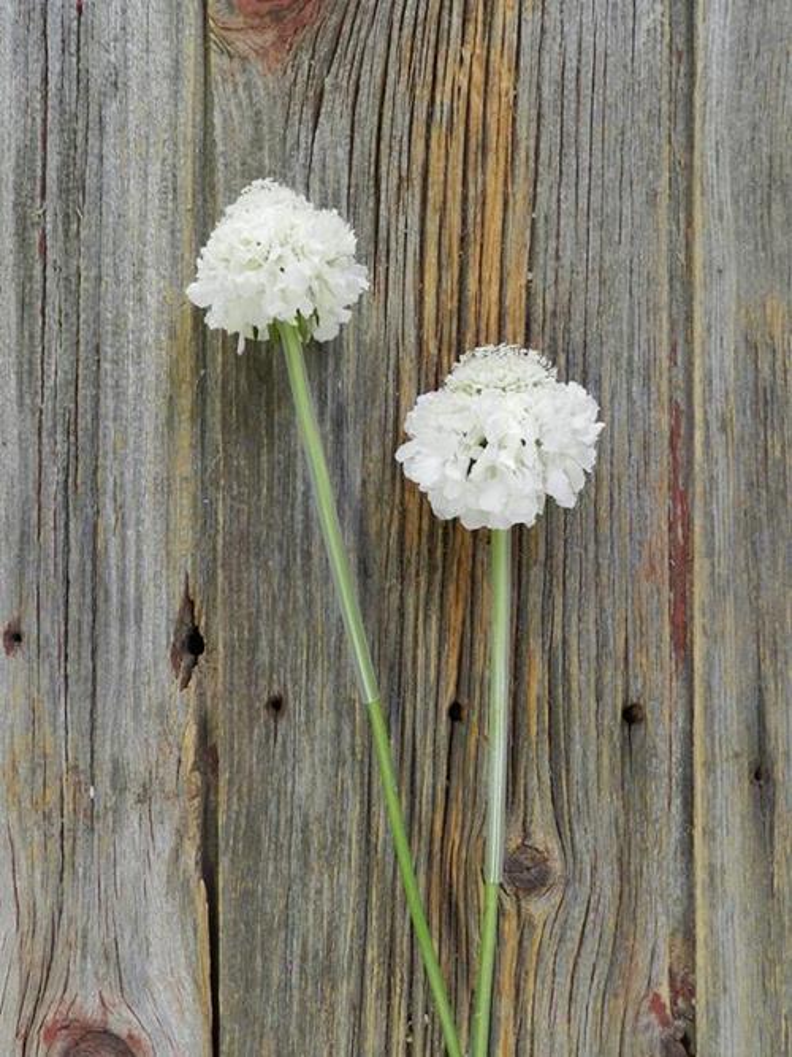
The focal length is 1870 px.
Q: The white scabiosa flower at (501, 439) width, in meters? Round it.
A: 0.06 metres.
